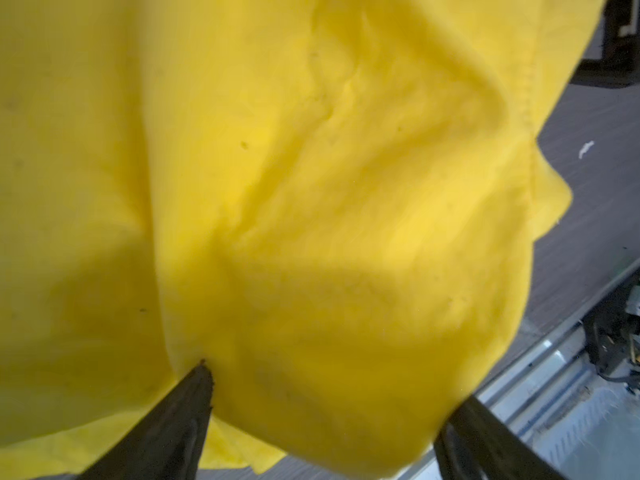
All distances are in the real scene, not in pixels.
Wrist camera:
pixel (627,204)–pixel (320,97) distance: 46 cm
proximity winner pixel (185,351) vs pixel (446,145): pixel (446,145)
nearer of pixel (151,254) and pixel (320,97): pixel (320,97)
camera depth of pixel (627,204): 34 cm
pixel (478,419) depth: 7 cm
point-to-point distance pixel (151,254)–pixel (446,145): 11 cm
